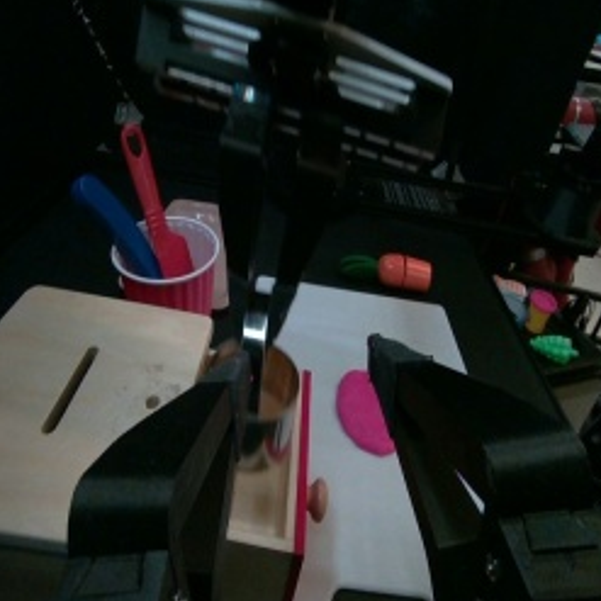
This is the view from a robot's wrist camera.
Which of the spot at pixel (555,166) and the spot at pixel (6,378) is the camera farther from? -> The spot at pixel (555,166).
Guess how far the spot at pixel (565,198) is from the lens. -> About 79.0 cm.
Which is nearer to the camera, would you say: the spot at pixel (217,565) or the spot at pixel (1,441)? -> The spot at pixel (217,565).
I need to know which is nearer the camera, the spot at pixel (521,295) or the spot at pixel (354,375). -> The spot at pixel (354,375).
Measure how far the spot at pixel (521,295) and the spot at pixel (1,441) are from each other. -> About 112.7 cm.
So how far is the spot at pixel (555,166) from the spot at pixel (217,565)? -> About 96.1 cm.
